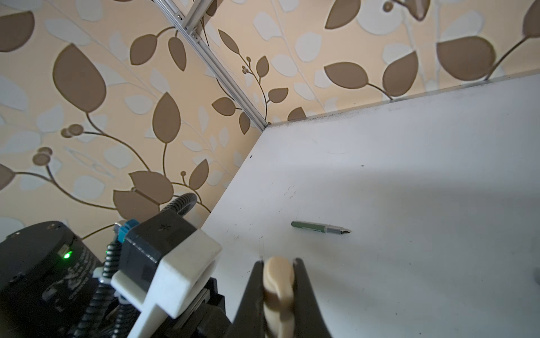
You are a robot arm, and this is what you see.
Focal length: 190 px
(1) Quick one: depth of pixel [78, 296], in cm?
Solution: 13
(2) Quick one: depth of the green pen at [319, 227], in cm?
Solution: 35
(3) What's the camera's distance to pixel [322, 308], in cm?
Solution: 28
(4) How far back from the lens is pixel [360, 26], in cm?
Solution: 40
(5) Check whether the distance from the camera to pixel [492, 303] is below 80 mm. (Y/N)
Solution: N
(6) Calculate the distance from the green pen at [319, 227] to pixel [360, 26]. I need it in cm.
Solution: 39
